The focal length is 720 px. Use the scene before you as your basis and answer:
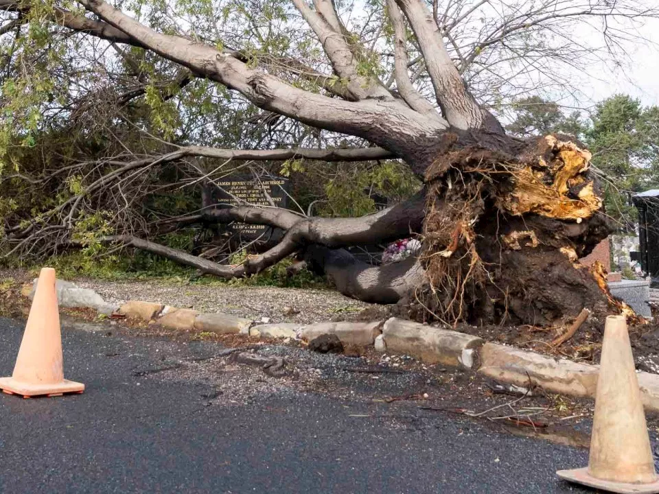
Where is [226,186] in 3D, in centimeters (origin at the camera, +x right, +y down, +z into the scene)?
(-183, -107, 1290)

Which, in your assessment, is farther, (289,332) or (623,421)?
(289,332)

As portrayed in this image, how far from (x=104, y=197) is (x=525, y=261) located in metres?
7.62

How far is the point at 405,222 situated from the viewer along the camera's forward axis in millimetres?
9049

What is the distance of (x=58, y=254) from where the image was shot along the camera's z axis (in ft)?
38.8

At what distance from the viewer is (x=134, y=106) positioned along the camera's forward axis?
12.9m

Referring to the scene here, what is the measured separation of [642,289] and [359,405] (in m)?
9.40

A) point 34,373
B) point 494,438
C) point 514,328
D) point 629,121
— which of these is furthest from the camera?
point 629,121

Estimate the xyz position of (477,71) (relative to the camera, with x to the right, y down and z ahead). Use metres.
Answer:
(2.27, -2.70, 11.07)

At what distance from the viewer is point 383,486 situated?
3.42 meters

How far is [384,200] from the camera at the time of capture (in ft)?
42.6

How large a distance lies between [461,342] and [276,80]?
448 centimetres

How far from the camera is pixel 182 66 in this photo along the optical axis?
11.3m

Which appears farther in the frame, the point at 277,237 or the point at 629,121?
the point at 629,121

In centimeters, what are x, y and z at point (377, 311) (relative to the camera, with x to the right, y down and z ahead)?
(49, 65, 726)

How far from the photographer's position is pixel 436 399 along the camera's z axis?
16.8ft

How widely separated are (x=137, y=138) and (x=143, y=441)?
30.7ft

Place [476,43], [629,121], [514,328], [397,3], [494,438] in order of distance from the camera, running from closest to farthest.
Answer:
1. [494,438]
2. [514,328]
3. [397,3]
4. [476,43]
5. [629,121]

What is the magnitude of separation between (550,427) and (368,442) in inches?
47.5

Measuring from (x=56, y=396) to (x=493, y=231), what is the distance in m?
4.18

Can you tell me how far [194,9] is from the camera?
10100 mm

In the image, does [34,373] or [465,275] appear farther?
[465,275]

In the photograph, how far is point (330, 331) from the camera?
701 cm
